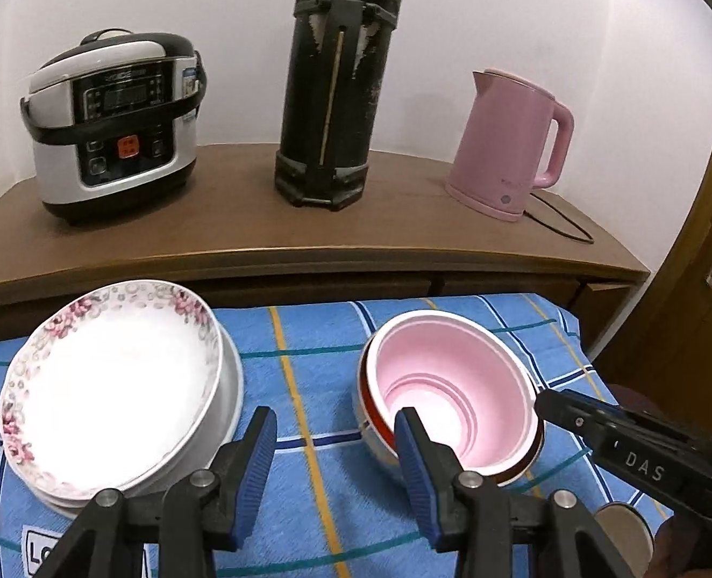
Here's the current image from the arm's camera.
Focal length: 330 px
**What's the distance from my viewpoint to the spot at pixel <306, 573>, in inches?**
The camera is 5.0 in from the spot at pixel <306, 573>.

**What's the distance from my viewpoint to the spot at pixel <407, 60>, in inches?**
The camera is 21.8 in from the spot at pixel <407, 60>.

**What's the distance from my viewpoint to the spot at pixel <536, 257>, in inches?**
The camera is 16.1 in from the spot at pixel <536, 257>.

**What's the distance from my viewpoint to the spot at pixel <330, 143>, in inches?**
The camera is 12.5 in from the spot at pixel <330, 143>.

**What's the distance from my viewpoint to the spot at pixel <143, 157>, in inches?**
The camera is 10.4 in from the spot at pixel <143, 157>.

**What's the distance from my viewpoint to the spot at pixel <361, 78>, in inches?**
The camera is 11.6 in from the spot at pixel <361, 78>.

